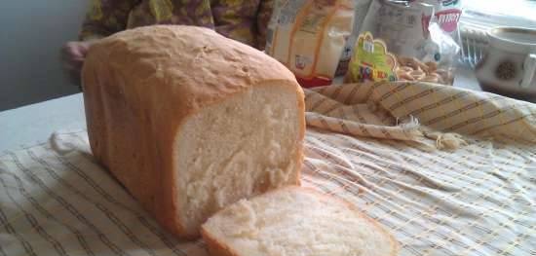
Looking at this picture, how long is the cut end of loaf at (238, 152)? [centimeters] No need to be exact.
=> approx. 14 centimeters
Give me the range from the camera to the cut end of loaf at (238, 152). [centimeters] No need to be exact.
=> approx. 65 centimeters
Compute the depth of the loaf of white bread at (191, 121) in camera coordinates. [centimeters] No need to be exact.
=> approx. 60 centimeters
